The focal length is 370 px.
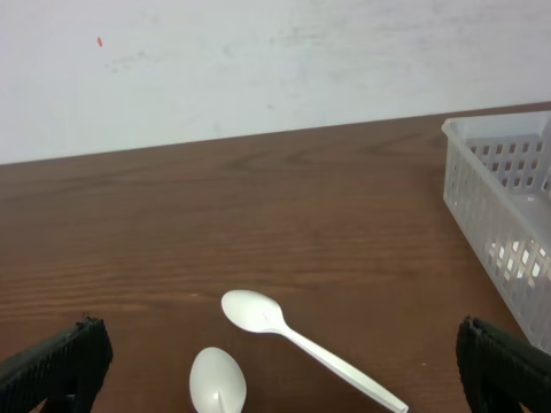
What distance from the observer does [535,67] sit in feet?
1.869

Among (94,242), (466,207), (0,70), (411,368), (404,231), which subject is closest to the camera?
(411,368)

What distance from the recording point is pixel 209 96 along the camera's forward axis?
1.825 feet

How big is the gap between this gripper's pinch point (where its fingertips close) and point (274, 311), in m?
0.214

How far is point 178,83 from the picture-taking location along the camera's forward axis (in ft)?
1.777

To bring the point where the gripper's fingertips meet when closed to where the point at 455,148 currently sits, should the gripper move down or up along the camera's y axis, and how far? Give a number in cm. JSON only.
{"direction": "up", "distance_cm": 8.9}

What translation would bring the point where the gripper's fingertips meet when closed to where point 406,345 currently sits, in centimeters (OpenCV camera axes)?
(9.6, 6.8, 17.5)

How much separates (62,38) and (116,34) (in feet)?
0.236

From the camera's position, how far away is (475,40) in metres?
0.539

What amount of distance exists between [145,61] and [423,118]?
0.433m

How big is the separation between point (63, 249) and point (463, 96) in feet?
1.974

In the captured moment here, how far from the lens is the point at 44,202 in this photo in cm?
49.2

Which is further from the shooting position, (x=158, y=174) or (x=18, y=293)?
(x=158, y=174)

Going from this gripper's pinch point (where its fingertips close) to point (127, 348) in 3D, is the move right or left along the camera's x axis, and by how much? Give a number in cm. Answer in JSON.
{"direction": "left", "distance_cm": 11.5}

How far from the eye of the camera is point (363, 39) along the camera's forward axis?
1.728ft

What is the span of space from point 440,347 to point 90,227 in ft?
1.253

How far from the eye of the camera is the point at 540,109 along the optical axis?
0.585m

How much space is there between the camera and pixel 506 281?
0.924ft

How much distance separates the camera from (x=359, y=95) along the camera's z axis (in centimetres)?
57.4

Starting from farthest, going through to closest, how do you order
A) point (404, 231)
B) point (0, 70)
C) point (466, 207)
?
1. point (0, 70)
2. point (404, 231)
3. point (466, 207)

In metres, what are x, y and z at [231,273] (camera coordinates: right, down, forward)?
(-0.041, 0.063, 0.350)

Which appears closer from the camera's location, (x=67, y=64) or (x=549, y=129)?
(x=549, y=129)

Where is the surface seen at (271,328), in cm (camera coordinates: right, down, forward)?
(-0.3, 9.5, 29.1)

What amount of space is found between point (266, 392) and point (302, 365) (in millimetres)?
32

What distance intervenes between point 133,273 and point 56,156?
1.141 feet

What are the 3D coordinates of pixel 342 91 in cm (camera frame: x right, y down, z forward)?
(10.2, -17.6, 56.7)
